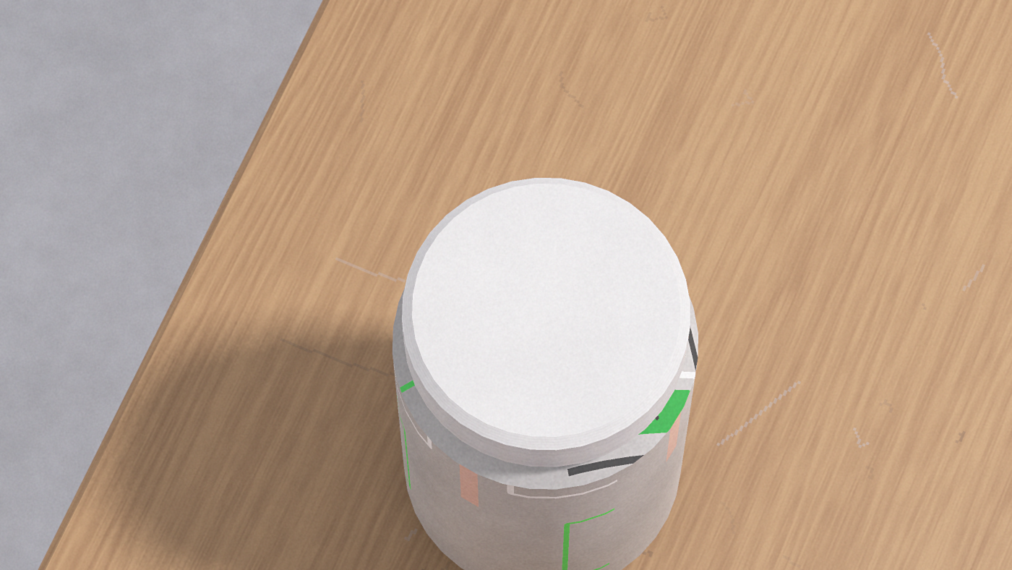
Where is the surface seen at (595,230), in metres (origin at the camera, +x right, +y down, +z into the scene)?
(0.017, -0.011, 0.690)

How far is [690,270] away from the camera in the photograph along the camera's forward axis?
2.618 ft

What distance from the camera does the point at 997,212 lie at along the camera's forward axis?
803mm

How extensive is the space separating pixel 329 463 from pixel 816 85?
0.465ft

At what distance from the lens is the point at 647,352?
0.681 metres

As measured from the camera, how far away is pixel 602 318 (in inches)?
26.92

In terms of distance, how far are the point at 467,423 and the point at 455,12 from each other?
0.167 metres

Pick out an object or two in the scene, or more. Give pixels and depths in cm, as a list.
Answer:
- jar (544,378): 68.0 cm

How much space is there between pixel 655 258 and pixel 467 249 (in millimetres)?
36

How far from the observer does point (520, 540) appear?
729mm

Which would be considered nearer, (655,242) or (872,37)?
(655,242)

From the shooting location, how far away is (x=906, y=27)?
81.8 centimetres

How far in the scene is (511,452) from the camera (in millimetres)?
681

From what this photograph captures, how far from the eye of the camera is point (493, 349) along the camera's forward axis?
2.236ft

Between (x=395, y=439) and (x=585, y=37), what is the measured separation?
105 mm

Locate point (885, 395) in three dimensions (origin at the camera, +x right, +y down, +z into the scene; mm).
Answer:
(84, 24, 788)

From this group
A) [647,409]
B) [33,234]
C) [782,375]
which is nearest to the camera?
[647,409]

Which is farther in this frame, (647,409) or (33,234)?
(33,234)
